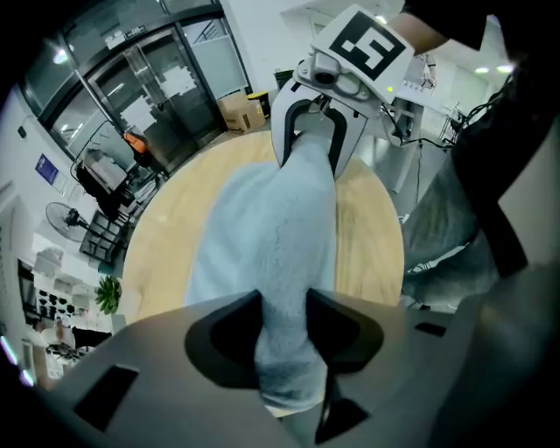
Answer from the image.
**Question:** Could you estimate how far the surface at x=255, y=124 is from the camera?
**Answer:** approx. 2008 mm

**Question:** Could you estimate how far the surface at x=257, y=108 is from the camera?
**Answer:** approx. 1820 mm

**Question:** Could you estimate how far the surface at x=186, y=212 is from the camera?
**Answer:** approx. 239 mm

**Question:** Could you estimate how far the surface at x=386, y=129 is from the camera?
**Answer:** approx. 725 mm

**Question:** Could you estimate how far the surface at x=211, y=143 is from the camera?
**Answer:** approx. 2282 mm

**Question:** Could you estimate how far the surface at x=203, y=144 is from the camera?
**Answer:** approx. 2271 mm

